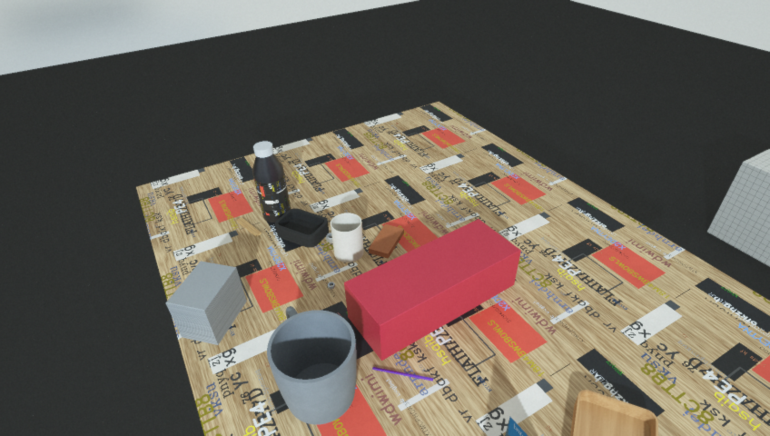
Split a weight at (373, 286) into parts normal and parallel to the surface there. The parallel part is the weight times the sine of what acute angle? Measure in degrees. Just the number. 0
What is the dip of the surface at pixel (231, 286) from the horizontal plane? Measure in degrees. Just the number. 90
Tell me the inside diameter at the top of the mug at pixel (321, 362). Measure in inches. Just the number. 3.4
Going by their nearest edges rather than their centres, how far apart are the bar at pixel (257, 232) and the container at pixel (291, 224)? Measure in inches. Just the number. 1.1
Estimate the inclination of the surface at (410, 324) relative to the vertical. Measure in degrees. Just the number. 0
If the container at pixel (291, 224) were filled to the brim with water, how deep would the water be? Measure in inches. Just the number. 0.7
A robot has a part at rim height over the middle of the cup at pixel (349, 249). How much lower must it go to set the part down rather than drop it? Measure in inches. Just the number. 2.3
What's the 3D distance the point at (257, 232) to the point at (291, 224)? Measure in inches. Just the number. 2.2
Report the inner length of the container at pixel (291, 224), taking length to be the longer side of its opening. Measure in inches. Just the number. 2.7
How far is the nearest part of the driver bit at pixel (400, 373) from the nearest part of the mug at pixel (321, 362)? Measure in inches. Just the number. 1.0
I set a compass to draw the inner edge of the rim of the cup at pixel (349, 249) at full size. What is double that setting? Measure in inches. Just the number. 1.8
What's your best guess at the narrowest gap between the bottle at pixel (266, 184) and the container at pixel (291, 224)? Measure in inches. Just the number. 0.3
